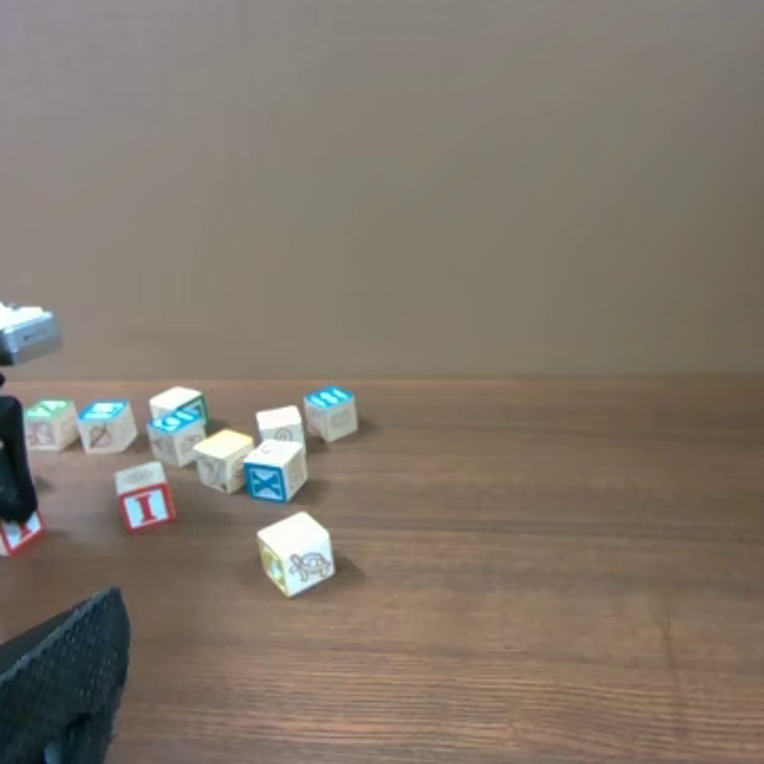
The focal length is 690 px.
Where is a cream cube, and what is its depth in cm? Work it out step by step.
Pixel: (223, 453)
Opposite edges: (214, 486), (228, 429)
Apparent size = sqrt((228 - 214)^2 + (486 - 429)^2) = 59 px
Physical size ≈ 4.1 cm
Depth = focal length * physical size / apparent size = 690 * 4.1 / 59 = 47.9 cm
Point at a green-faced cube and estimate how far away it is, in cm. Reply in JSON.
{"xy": [49, 417], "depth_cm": 52.9}
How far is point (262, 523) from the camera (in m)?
0.439
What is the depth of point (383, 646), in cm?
34.1
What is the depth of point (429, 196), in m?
0.582
